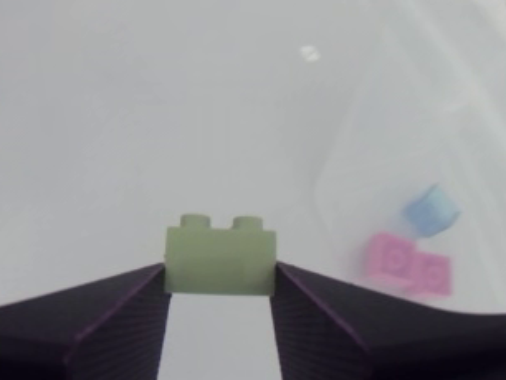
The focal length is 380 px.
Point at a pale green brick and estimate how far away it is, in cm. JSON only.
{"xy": [219, 256], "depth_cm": 10.0}
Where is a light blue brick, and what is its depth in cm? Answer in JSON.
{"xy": [429, 209], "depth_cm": 14.6}
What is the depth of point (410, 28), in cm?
11.9
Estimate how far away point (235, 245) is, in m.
0.101
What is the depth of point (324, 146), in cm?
29.7
